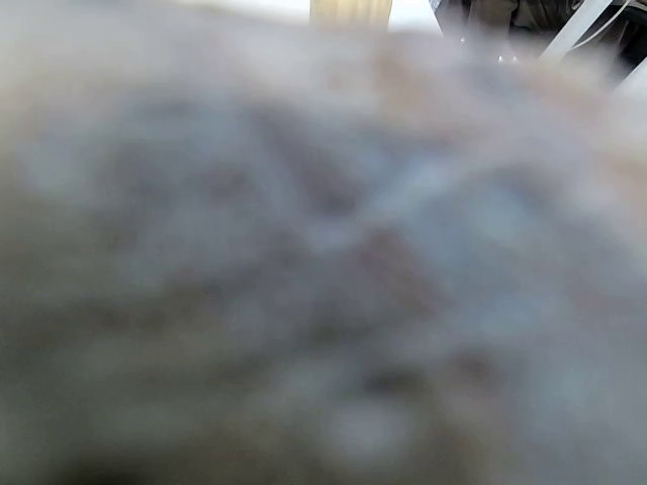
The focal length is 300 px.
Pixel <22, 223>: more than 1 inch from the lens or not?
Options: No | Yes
Yes
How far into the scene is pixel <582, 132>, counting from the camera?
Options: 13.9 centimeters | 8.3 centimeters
8.3 centimeters
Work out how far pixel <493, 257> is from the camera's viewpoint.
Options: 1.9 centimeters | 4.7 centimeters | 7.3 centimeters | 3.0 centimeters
7.3 centimeters
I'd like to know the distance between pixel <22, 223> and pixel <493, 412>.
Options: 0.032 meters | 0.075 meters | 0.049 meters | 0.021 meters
0.075 meters
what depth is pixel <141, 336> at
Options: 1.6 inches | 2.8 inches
1.6 inches
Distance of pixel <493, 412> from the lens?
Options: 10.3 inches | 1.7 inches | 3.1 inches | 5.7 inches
1.7 inches
